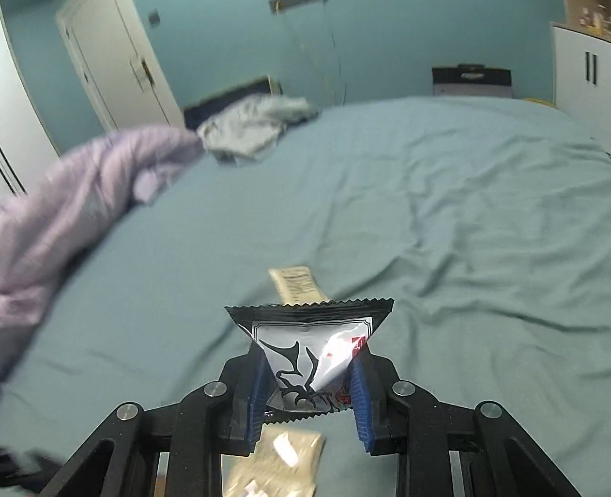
in the picture how much farther away point [435, 291] is than point [348, 490]
1. 50 cm
2. 5 cm
3. 23 cm
4. 10 cm
4
what is distance between point [435, 291] and point [348, 490]
1. 4 cm
2. 45 cm
3. 20 cm
4. 9 cm
3
Of the two, point [125, 42] and point [75, 177], which one is farther back?
1. point [125, 42]
2. point [75, 177]
1
In terms of depth, which comes first from the camera: point [291, 375] or point [469, 184]?
1. point [469, 184]
2. point [291, 375]
2
Distance of point [349, 20] from the lens?
1. 63 cm
2. 122 cm
2
